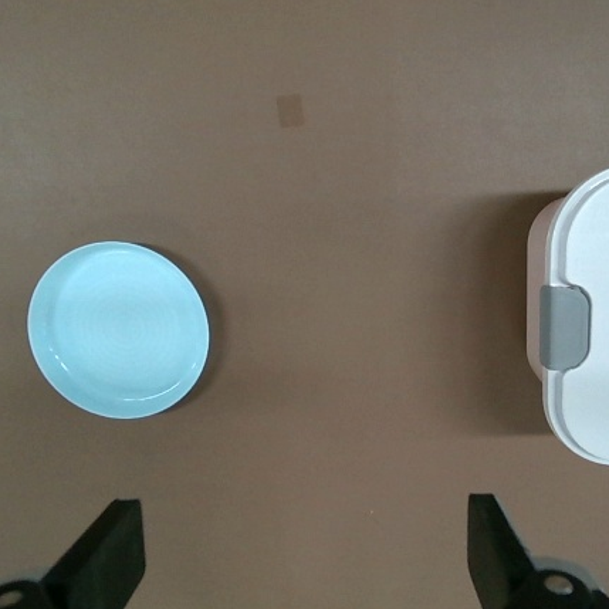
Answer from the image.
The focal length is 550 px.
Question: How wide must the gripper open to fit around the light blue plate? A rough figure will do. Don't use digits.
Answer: nineteen centimetres

